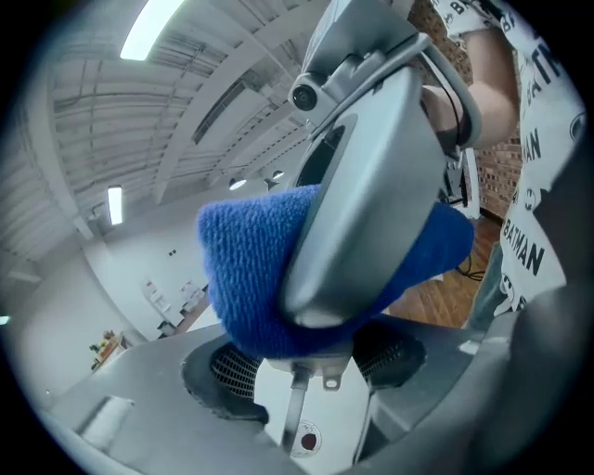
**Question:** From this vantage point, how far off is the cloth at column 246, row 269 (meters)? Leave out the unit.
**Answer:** 0.050

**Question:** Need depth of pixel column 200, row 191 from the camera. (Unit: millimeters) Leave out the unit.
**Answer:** 3576

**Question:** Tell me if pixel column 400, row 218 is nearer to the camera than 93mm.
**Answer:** yes

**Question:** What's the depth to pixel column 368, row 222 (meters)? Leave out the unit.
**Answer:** 0.042

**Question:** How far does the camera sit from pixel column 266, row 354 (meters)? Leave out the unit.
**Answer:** 0.048

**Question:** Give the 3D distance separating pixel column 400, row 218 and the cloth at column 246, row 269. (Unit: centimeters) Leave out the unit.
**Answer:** 5.8

